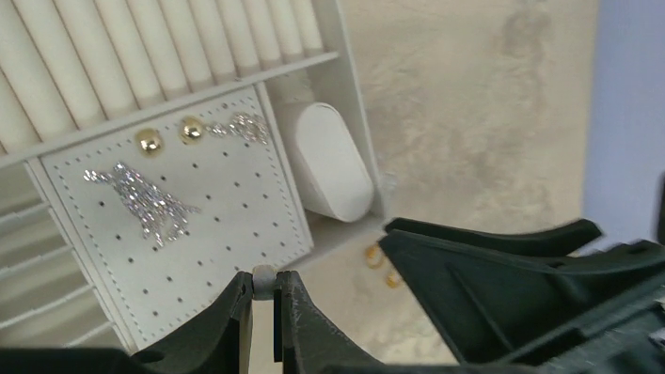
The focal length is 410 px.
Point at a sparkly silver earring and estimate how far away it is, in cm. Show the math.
Location: (151, 204)
Opposite edges: (86, 171), (185, 232)
Size in the image = sqrt((185 - 86)^2 + (232 - 171)^2) = 116 px
Real size ≈ 5.0 cm
Depth = focal length * real size / size in the image = 410 * 5.0 / 116 = 17.7 cm
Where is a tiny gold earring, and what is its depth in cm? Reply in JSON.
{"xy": [149, 138], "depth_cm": 18.0}
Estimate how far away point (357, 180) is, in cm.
23.1
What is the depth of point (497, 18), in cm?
39.2
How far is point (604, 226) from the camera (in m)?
0.568
